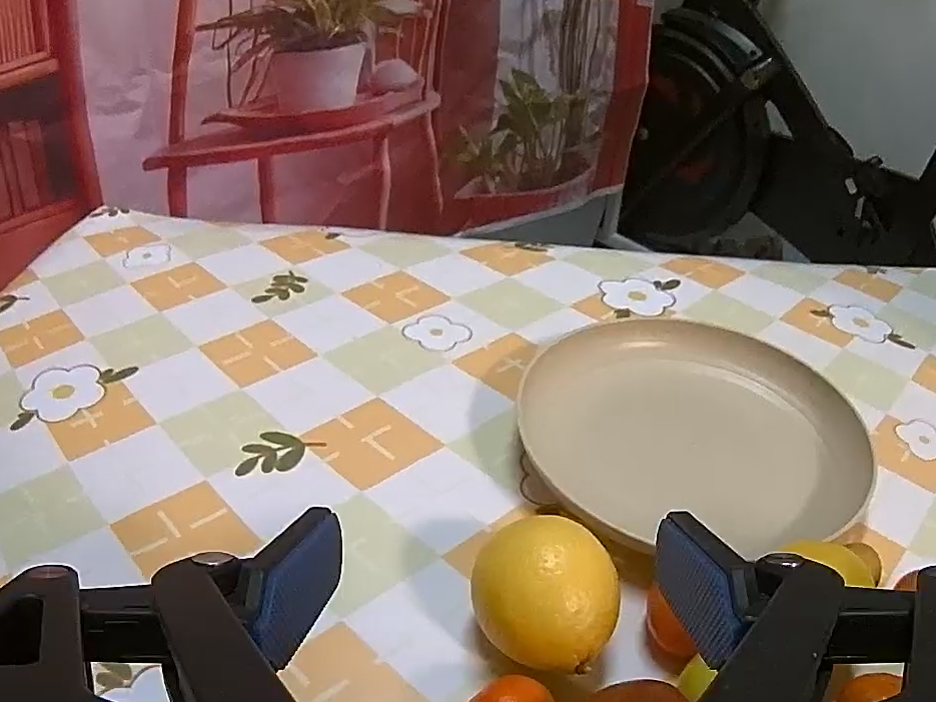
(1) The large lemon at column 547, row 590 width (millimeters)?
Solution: 55
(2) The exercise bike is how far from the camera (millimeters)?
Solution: 1453
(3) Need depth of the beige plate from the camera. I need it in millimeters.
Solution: 412
